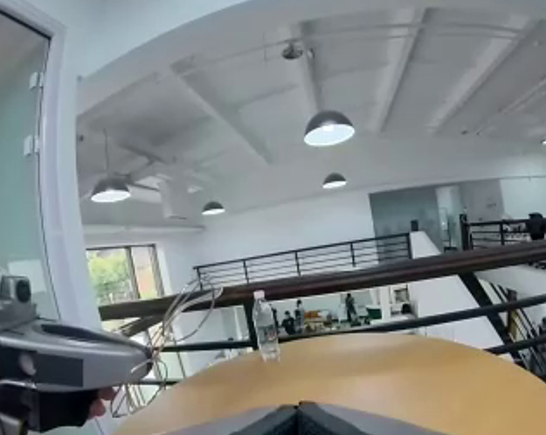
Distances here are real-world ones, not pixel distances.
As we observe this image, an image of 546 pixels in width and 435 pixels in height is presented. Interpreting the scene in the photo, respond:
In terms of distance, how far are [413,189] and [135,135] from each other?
6.083m

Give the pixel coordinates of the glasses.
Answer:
(175,318)

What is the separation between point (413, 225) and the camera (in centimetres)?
595.7

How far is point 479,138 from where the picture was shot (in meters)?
5.485

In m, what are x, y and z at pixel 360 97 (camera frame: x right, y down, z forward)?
(1.605, -2.357, 4.799)

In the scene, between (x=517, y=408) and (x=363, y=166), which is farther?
(x=363, y=166)

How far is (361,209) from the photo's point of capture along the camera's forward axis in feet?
20.332

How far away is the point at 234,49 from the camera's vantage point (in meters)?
2.843

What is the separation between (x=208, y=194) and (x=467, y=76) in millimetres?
6259

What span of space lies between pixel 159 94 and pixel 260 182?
11.678ft

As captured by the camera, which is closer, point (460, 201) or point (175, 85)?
point (175, 85)

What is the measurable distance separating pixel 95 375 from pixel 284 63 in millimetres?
4047

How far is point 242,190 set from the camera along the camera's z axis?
6.813m

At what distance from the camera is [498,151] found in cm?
534.6

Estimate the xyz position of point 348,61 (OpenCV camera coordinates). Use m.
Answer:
(1.070, -2.419, 3.733)

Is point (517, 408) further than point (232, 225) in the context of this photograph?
No

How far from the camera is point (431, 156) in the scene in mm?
5837

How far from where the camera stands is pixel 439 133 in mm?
5776
